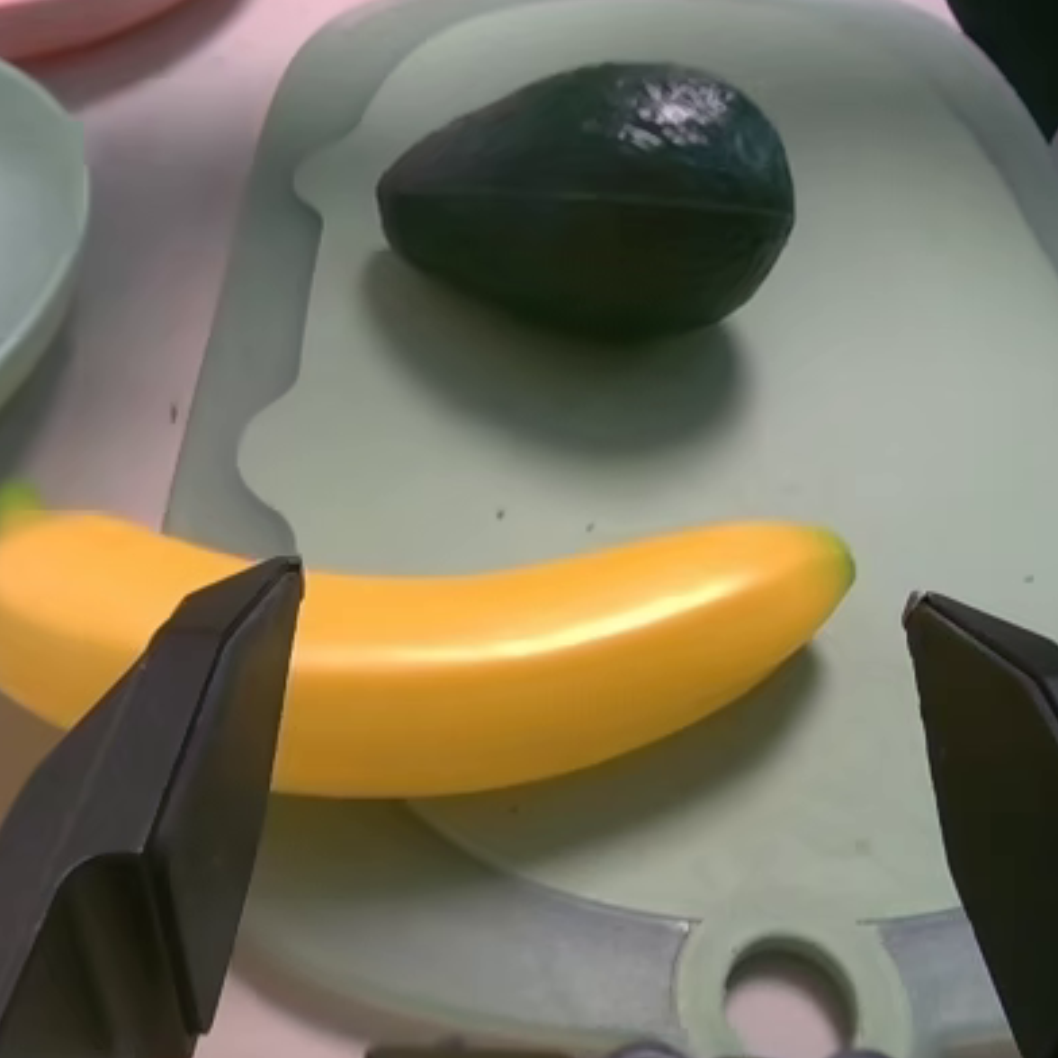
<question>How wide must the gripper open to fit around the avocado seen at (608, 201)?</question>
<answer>I'd estimate 51 mm.</answer>
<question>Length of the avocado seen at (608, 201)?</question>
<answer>Somewhere around 88 mm.</answer>
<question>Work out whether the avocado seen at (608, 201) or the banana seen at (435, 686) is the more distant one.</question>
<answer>The avocado, by depth.</answer>
